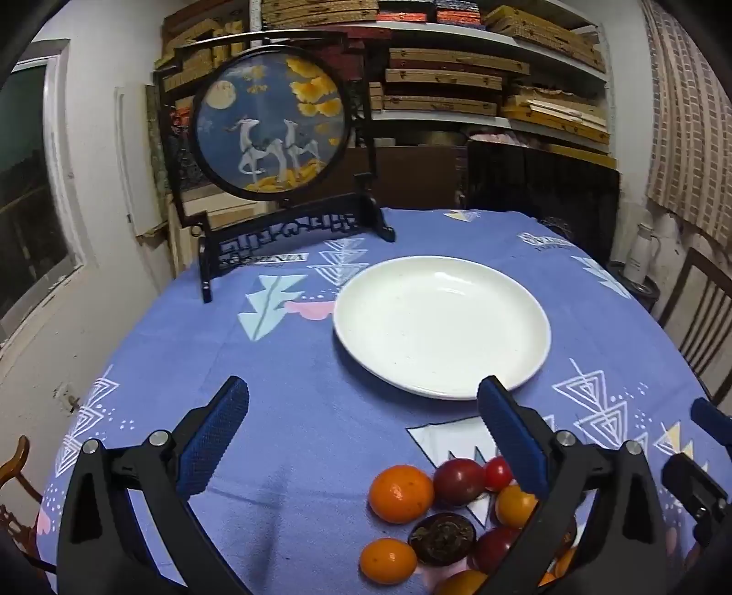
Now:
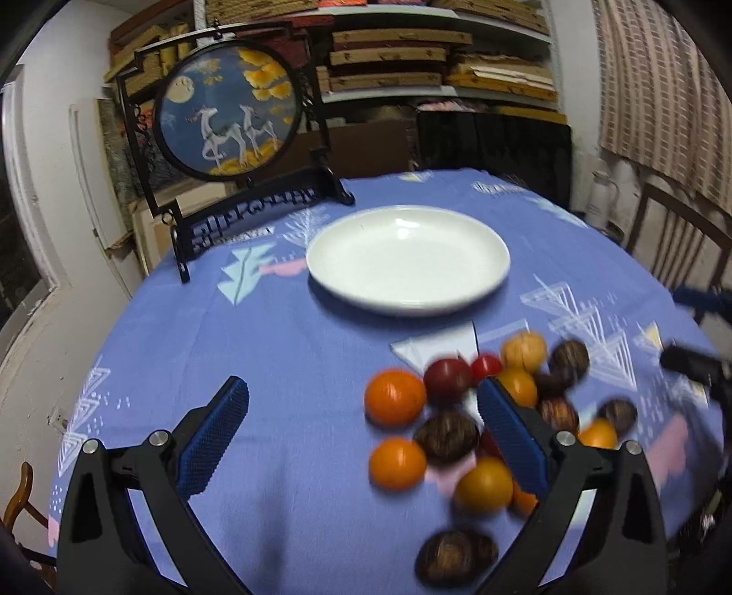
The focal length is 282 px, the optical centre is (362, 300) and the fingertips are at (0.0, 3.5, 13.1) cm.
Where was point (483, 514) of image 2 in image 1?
out of view
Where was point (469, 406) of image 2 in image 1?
[474, 509]
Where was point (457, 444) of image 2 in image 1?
[451, 552]
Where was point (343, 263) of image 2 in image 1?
[373, 320]
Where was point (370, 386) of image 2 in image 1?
[377, 480]
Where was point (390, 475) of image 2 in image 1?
[380, 570]
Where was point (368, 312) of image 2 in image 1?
[391, 385]
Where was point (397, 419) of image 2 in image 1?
[398, 518]
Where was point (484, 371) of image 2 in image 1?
[497, 477]
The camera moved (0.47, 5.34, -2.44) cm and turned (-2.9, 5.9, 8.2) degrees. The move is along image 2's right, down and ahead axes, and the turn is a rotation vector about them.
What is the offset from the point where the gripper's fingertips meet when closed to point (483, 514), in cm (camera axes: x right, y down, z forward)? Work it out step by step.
Match in image 1: out of view, so can't triangulate
Depth by eye ≈ 12.9 cm
Right of the camera ≈ 7.8 cm
Down from the camera ≈ 13.7 cm
Offset = (right, down, depth) - fingertips = (7.8, 13.7, 12.9) - (0.0, 3.5, 13.1) = (7.8, 10.2, -0.2) cm
Between the fingers? no
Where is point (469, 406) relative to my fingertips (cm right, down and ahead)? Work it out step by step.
Match in image 1: (474, 509)
Lens distortion: too large to triangulate
Depth by eye ≈ 20.0 cm
Right of the camera ≈ 8.5 cm
Down from the camera ≈ 8.3 cm
Offset = (right, down, depth) - fingertips = (8.5, 8.3, 20.0) - (0.0, 3.5, 13.1) = (8.5, 4.8, 6.9) cm
Between the fingers? no
